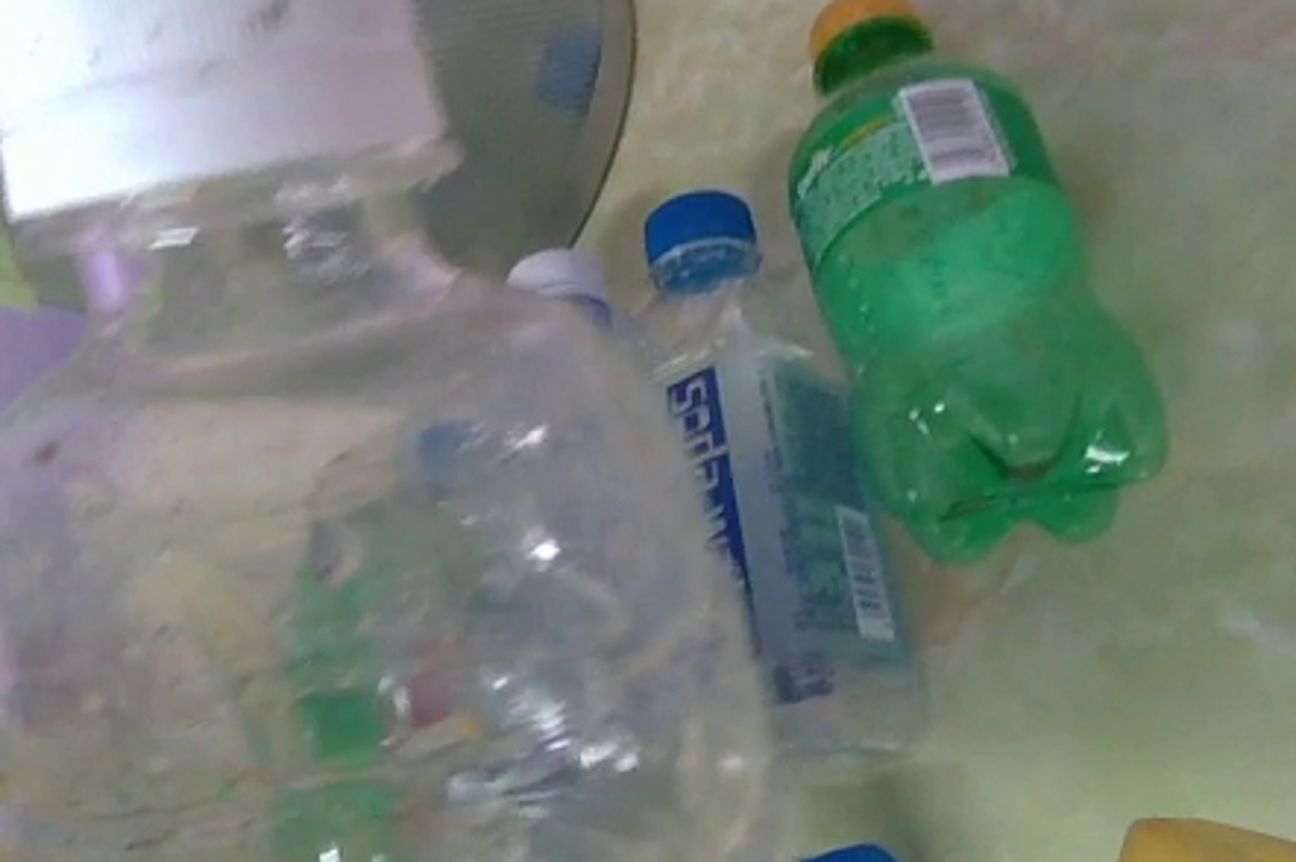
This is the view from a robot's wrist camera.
If the image were cropped to keep only x >= width / 2, would the green bottle at <1007, 400> be cut out?
no
In the camera's view, which way would the green bottle at <1007, 400> need to slide to line up with the blue-capped bottle at <763, 420>: right or left?
left
